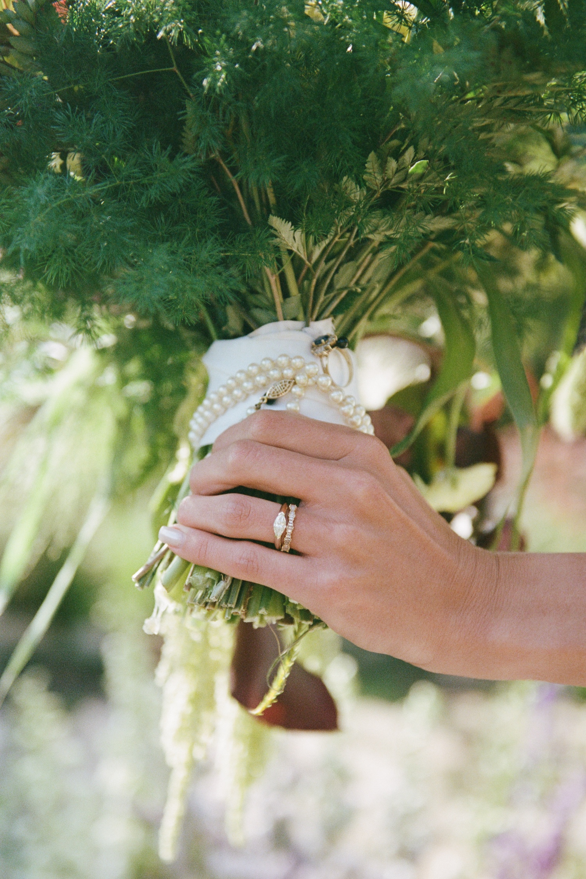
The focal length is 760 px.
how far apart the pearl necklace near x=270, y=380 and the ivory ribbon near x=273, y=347 1.4 centimetres or so.
